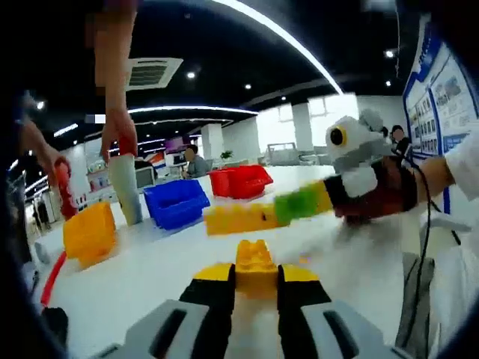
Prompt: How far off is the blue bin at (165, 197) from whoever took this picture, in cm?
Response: 38.6 centimetres

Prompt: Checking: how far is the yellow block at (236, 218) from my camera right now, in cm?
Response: 11.2 centimetres

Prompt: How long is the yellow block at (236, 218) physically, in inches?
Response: 2.0 inches

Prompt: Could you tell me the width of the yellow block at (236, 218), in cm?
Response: 2.0 centimetres

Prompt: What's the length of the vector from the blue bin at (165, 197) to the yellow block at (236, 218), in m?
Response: 0.351 metres

